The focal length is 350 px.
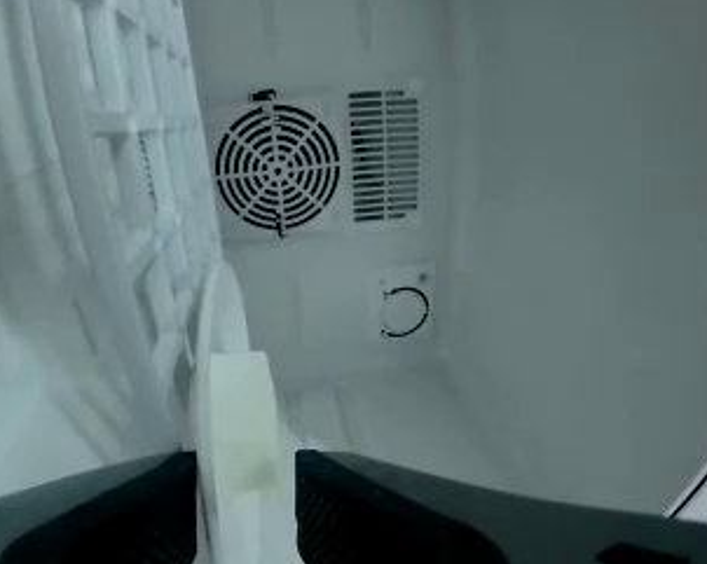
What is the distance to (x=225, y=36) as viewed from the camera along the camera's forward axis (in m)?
0.193

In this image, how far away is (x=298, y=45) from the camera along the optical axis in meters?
0.208

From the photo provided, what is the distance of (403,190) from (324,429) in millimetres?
187

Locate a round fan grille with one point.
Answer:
(275, 164)

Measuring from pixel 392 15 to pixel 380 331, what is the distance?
0.239m

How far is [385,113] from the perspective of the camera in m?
0.239

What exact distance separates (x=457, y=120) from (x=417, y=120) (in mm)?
31

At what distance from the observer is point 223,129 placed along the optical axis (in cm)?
21.5

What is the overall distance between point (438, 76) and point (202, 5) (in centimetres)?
16.7

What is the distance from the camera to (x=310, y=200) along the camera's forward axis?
9.75 inches

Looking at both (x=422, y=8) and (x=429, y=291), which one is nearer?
(x=422, y=8)

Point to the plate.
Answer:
(235, 434)

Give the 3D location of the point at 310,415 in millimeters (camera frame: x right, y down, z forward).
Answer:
(-31, 105, 268)

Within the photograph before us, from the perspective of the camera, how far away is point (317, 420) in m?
0.265

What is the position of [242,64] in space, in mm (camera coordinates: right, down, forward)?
(-65, -145, 203)

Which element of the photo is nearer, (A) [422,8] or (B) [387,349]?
(A) [422,8]

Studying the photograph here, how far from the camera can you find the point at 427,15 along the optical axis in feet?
0.721

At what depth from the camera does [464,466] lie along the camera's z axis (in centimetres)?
23.4
